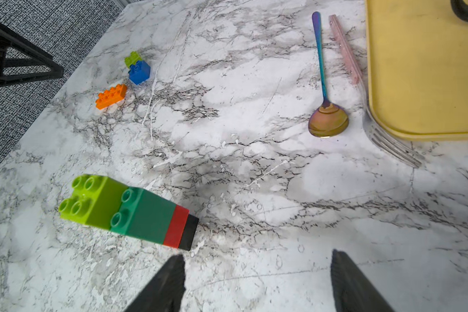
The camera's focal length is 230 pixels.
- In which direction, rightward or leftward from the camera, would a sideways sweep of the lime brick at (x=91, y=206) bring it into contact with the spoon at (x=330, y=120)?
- rightward
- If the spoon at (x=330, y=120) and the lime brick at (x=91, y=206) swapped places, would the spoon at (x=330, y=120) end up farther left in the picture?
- yes
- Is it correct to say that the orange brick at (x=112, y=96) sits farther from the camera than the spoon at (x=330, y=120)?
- yes
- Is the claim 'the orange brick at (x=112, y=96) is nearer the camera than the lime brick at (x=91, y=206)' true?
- no
